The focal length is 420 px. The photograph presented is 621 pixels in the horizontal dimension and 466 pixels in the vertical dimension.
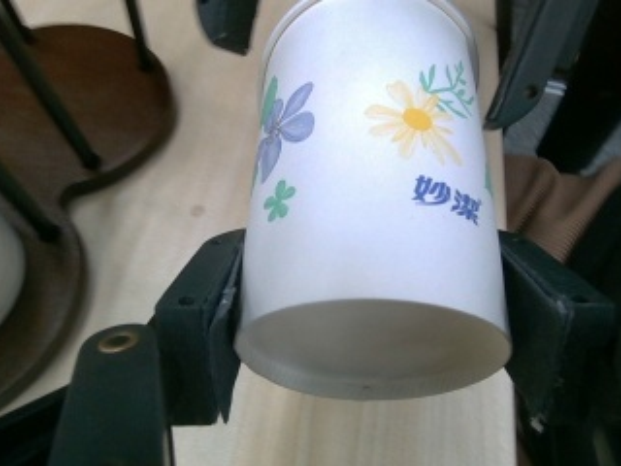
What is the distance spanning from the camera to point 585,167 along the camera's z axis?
471 millimetres

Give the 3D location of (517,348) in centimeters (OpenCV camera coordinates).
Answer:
(3.7, 2.0, 7.3)

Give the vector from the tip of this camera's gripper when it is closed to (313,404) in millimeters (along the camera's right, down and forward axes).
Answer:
(-12, 59, 50)

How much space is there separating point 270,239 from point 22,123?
0.188m

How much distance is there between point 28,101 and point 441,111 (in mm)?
208

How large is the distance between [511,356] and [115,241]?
0.167 m

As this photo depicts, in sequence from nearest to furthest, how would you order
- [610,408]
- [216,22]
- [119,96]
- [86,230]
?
[610,408], [216,22], [86,230], [119,96]

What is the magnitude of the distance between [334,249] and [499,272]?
2.9 centimetres

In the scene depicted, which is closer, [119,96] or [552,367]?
[552,367]

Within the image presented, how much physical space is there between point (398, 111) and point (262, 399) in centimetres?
12.7

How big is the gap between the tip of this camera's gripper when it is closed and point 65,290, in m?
0.121

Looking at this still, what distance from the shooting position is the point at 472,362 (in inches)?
2.96

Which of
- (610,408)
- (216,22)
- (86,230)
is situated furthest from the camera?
(86,230)

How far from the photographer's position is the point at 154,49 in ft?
0.805

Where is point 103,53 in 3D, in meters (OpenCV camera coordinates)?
(-0.108, -0.094, 0.224)

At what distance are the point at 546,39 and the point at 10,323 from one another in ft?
0.630

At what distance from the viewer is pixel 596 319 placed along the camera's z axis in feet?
0.193

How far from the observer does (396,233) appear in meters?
0.063

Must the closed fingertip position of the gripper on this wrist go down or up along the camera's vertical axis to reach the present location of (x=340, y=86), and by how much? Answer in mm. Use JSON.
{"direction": "up", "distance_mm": 35}

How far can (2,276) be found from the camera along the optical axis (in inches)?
5.97

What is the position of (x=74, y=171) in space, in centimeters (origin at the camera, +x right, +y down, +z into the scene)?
(-10.4, -2.7, 18.9)

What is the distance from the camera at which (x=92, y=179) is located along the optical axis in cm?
19.0

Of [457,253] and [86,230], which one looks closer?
[457,253]

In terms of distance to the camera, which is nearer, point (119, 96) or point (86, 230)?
point (86, 230)

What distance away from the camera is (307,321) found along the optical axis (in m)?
0.065

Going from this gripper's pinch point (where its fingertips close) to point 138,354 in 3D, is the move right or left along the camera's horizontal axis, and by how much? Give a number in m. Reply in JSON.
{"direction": "left", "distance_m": 0.038}

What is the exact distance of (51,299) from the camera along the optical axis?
0.162 metres
